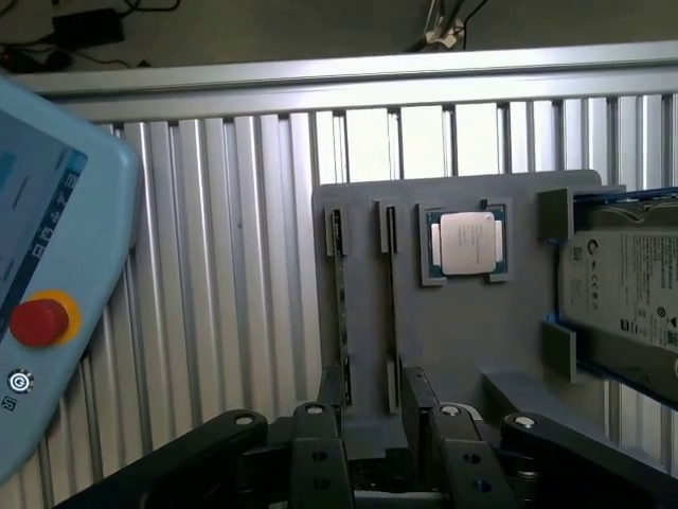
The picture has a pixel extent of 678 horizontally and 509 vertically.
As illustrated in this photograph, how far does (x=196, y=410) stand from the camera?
0.316 metres

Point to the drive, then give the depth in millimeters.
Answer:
(625, 286), 228 millimeters

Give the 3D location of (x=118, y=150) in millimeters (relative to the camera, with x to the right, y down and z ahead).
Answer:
(-143, -71, 269)

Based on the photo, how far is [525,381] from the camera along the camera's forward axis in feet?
0.946

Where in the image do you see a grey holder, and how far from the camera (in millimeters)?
(456, 350), 305 millimeters

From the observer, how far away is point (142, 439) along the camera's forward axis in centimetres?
31.7

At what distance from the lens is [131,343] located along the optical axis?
0.313 metres

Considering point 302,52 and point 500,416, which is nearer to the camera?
point 500,416

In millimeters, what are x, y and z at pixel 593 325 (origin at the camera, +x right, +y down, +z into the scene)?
(160, 41, 258)

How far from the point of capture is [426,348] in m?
0.304

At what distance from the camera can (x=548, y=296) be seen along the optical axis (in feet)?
0.992

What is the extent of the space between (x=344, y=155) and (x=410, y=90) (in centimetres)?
6.6

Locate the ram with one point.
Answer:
[391, 308]

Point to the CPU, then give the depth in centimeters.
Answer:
[466,242], 28.5 centimeters

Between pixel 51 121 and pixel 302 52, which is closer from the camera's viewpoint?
pixel 51 121

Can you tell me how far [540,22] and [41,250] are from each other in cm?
126.4

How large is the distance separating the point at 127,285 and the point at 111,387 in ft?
0.259

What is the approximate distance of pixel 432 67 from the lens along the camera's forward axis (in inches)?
11.78

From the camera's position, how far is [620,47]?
30.0 centimetres

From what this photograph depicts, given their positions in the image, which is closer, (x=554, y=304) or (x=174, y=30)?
(x=554, y=304)

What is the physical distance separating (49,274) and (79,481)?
169mm
